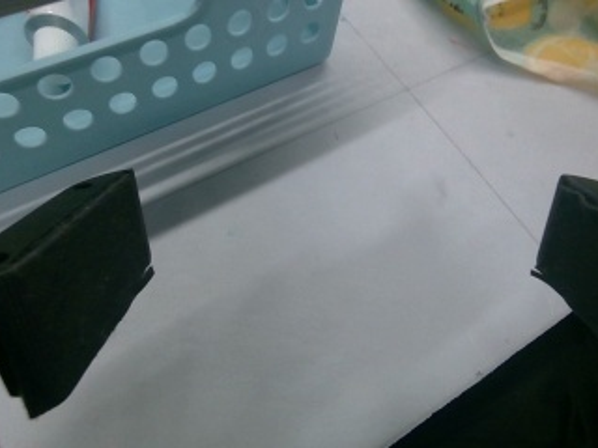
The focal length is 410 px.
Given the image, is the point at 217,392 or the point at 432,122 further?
the point at 432,122

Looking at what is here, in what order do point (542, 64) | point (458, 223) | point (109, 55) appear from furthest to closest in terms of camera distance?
point (542, 64) → point (458, 223) → point (109, 55)

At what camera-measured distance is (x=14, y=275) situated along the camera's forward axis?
0.184 ft

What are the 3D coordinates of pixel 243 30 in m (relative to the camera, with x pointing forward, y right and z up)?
(0.139, -0.019, 0.066)

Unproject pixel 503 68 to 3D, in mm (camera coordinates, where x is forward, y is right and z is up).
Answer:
(186, 96, 73)

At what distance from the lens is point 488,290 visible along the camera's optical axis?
0.457ft

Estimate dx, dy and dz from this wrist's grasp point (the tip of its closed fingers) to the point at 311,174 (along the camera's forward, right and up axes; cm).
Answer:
(4.8, -0.4, 1.4)

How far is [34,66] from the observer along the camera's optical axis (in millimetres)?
112

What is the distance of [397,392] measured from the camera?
0.124 metres

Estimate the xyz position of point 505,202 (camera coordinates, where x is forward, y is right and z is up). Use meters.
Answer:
(0.155, 0.081, 0.008)

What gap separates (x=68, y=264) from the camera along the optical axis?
0.066 m

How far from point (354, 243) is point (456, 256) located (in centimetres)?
3.8

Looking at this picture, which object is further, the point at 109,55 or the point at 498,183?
the point at 498,183

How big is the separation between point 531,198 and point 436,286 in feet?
0.187

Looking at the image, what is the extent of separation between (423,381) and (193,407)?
0.071 m

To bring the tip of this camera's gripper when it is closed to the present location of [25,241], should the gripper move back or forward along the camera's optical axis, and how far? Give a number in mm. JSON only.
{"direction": "back", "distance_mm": 46}

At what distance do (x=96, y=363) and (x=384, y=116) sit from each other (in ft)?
0.452

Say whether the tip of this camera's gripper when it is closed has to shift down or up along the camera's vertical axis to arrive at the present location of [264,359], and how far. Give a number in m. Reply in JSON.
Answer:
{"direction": "down", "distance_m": 0.047}

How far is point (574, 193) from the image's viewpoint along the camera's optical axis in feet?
0.248

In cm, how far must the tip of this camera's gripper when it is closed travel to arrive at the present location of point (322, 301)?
4.1

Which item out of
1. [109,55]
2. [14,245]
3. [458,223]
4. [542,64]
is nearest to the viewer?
[14,245]

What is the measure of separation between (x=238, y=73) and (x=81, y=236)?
0.349 feet

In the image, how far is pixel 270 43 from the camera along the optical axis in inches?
5.94

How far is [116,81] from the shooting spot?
130 millimetres

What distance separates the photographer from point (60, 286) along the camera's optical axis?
65 mm

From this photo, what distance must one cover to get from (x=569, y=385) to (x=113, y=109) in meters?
0.175
